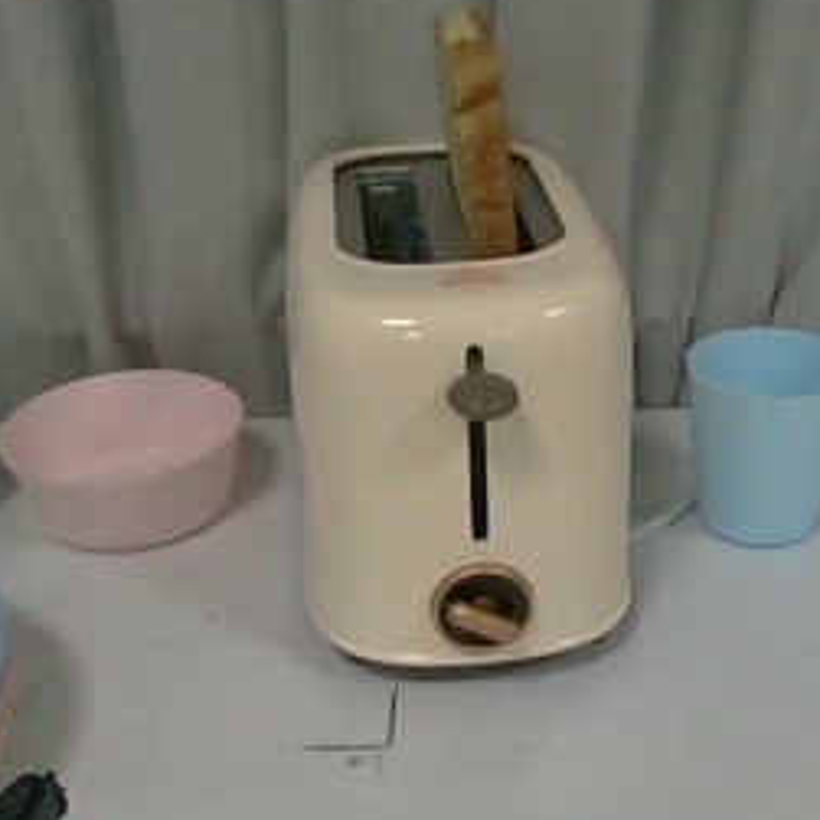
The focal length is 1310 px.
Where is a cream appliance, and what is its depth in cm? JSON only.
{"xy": [459, 383], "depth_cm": 43.3}
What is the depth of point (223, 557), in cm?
60.3
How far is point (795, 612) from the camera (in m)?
0.55
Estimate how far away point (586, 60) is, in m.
0.58
